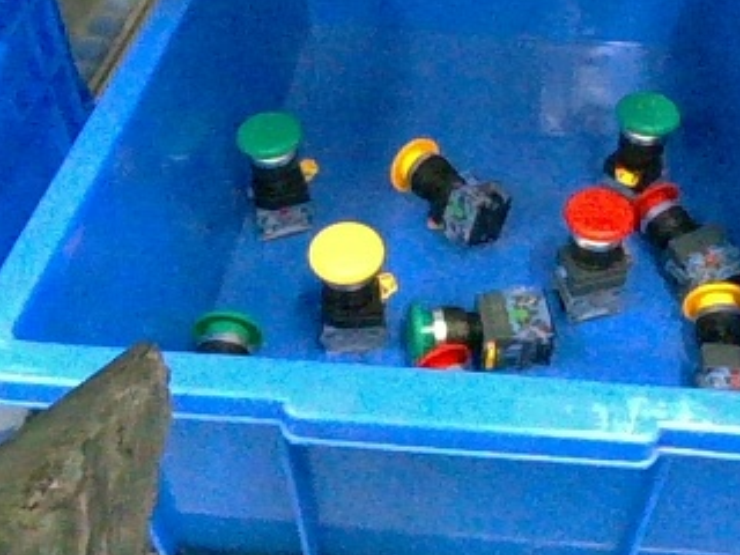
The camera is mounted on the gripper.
(1) Dragging a cursor across the photo from the left edge to the right edge, which would it pass first, the red button located at [600, 218] or the yellow button located at [345, 253]?
Solution: the yellow button
(2) With x set to the yellow button located at [345, 253]'s center column, would img[:, x:] contain the red button located at [600, 218]'s center?
Solution: yes
